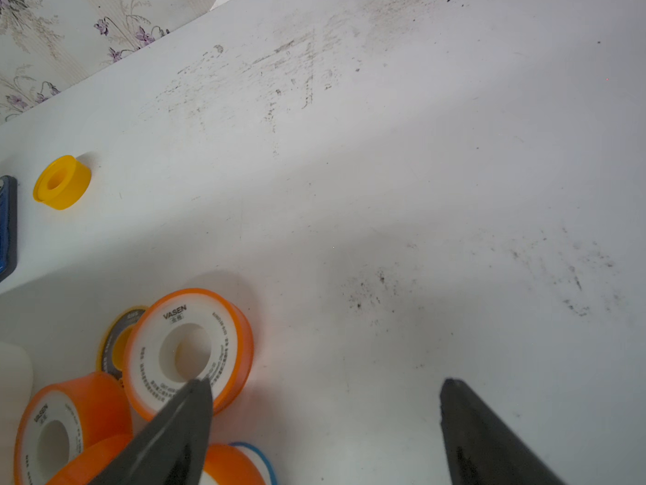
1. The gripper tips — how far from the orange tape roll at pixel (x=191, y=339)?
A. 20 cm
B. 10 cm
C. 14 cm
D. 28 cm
C.
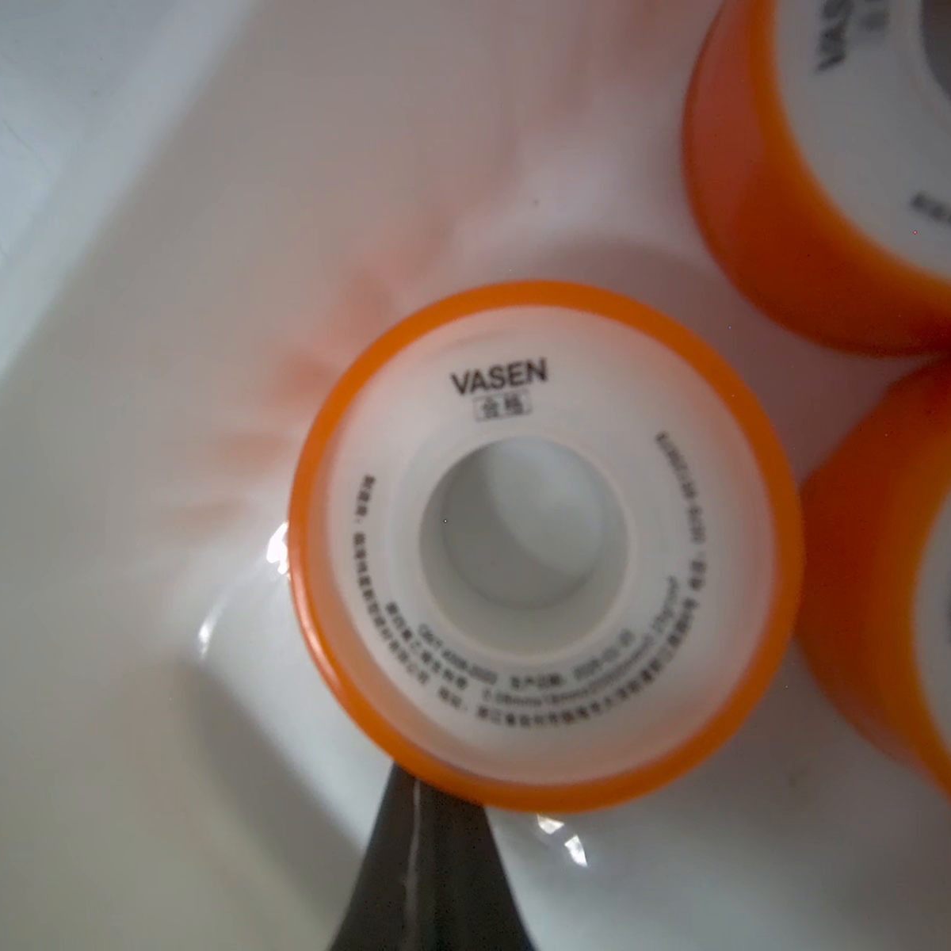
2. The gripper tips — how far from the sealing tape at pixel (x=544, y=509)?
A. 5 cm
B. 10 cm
A.
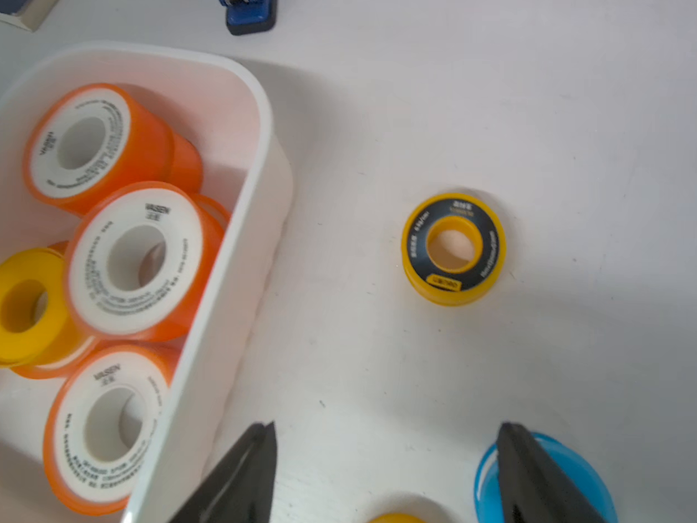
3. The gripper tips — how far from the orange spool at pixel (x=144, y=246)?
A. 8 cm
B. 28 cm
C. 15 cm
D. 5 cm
C.
